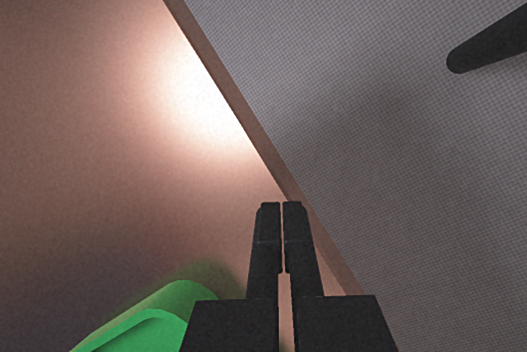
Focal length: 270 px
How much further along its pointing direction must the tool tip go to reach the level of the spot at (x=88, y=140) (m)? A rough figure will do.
0.08 m

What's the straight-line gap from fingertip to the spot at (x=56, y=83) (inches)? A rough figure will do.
8 in

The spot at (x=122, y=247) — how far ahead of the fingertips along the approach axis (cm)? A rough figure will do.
6 cm

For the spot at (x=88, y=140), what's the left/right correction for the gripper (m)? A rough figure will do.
left 0.14 m

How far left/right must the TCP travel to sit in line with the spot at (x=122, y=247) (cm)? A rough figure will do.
left 12 cm

